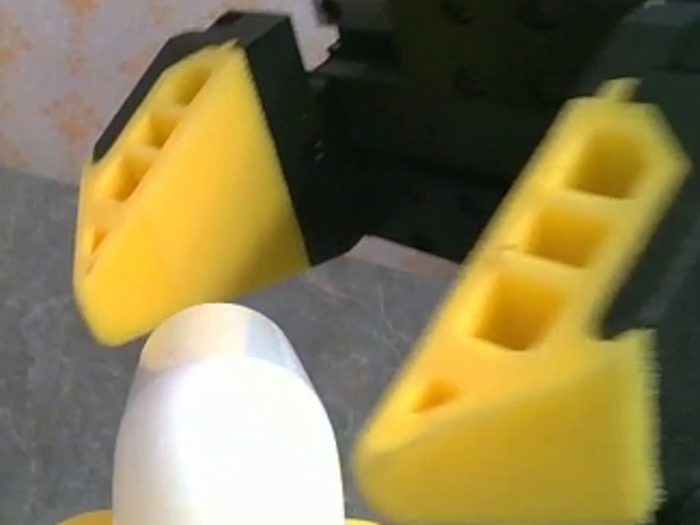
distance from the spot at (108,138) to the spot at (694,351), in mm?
118 mm
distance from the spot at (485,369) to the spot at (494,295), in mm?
12 mm
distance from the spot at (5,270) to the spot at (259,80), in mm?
494 mm
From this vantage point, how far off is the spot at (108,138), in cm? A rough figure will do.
17 cm
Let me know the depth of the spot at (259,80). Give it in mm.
175 mm
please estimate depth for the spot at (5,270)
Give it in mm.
605 mm
